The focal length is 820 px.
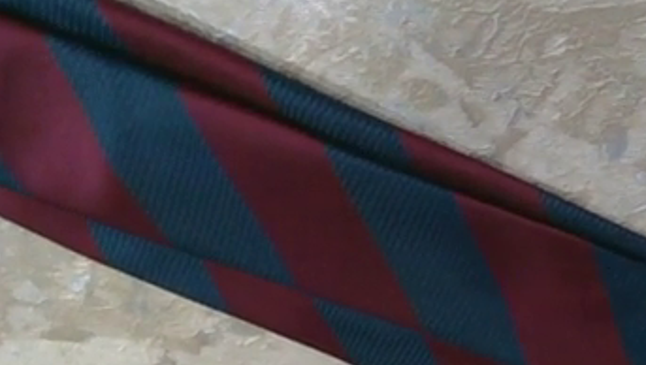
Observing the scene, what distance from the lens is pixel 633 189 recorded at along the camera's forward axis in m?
0.159

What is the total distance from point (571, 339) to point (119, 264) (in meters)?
0.101

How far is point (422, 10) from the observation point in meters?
0.152

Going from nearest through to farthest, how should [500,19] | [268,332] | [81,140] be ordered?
[500,19]
[81,140]
[268,332]

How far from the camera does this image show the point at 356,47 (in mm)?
160

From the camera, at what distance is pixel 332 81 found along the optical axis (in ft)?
0.542

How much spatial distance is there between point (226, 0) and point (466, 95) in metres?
0.048

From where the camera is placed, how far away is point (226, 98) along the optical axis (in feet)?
0.552

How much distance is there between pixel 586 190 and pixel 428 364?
0.187 feet

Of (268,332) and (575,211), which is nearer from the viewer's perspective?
(575,211)

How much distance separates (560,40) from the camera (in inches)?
5.81

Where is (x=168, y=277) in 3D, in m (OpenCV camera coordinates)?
(-0.033, 0.021, 0.194)

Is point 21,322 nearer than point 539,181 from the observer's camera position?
No

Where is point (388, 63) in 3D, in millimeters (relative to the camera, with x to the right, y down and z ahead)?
(13, -23, 160)

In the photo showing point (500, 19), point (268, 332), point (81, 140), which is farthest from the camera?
point (268, 332)

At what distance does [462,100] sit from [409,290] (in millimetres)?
44

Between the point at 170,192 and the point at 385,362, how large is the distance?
0.202ft

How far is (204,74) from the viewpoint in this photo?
0.544 ft

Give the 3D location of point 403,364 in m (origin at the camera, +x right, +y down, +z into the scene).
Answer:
(0.019, 0.042, 0.191)

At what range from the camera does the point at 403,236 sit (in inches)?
6.70

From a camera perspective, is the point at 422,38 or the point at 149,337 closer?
the point at 422,38

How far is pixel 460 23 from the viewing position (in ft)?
0.498
